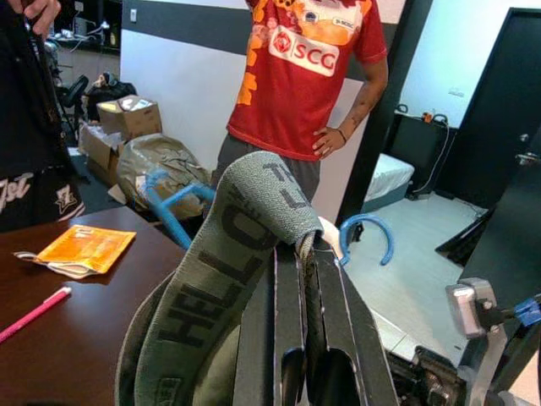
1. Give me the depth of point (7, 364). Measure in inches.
About 15 in.
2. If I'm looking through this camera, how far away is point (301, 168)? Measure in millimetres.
About 1159 mm.
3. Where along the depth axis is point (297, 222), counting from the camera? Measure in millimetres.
About 86 mm.
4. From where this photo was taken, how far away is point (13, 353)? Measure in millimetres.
About 387 mm.
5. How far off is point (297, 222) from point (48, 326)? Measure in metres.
About 0.47 m.
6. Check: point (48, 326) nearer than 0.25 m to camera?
No.
